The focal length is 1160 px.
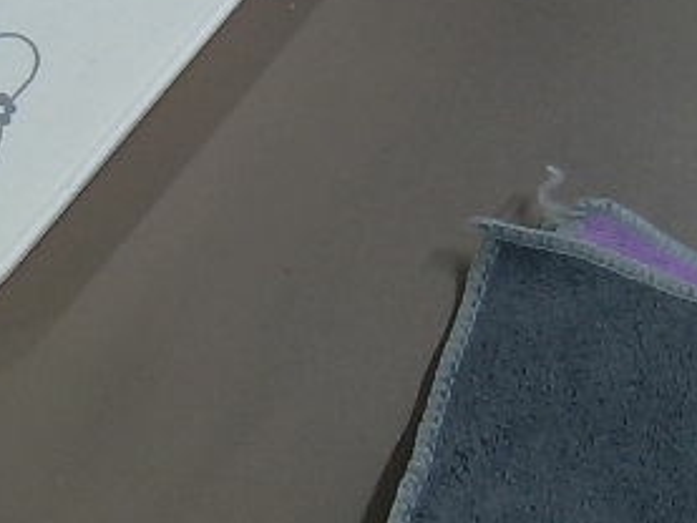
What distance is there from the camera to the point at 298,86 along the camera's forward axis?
0.366 m

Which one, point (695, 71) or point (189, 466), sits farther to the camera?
point (695, 71)

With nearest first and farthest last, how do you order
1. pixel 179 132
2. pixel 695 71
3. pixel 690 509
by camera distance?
pixel 690 509 < pixel 179 132 < pixel 695 71

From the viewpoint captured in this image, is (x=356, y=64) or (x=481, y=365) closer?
(x=481, y=365)

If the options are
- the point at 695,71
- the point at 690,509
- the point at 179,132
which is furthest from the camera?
the point at 695,71

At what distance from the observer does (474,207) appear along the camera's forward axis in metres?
0.357

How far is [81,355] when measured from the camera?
1.077 ft

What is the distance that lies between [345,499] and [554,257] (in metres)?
0.091

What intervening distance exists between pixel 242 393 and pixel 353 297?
4.4cm

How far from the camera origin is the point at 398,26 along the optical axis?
377mm

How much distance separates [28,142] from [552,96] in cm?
16.1

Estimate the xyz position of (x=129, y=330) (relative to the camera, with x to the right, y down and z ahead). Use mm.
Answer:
(-63, 20, 333)

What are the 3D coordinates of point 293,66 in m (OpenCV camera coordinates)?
(-0.018, -0.060, 0.369)

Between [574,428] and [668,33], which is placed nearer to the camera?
[574,428]

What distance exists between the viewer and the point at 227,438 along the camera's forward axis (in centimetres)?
32.4

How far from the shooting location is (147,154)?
1.160 feet

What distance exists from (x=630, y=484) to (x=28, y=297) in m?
0.177

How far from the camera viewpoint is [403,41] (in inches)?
14.79

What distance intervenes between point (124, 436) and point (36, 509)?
0.032 metres

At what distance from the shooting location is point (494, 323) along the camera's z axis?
0.336 meters

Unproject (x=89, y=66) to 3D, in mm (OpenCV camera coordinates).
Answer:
(-81, -61, 361)

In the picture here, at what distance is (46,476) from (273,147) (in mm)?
121

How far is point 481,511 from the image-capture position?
1.024ft
